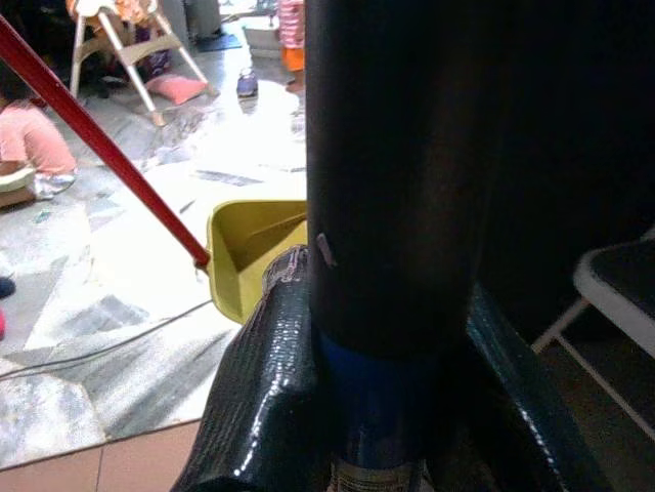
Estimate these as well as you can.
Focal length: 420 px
- Estimate the camera's range to the point at (25, 442). Roughly is fine. Answer in a sentence.
- The point at (25, 442) appears at a camera distance of 851 millimetres.
- Is the point at (15, 335) less than 470 millimetres away from where the picture was taken? (Y/N)
- N.
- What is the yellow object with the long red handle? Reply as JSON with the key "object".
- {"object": "dustpan"}
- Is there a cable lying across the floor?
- Yes, a thin one.
- Estimate how far from the lens the point at (426, 476) is. Roughly is fine. Tell me briefly.
- The point at (426, 476) is at a depth of 75 millimetres.
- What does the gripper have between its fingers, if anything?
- A dark cylindrical object with a blue section
- Work out whether the point at (106, 412) or the dustpan seen at (251, 252) is the more distant one. Answer in a sentence.
- Given the point at (106, 412) and the dustpan seen at (251, 252), the farther one from the lens is the point at (106, 412).
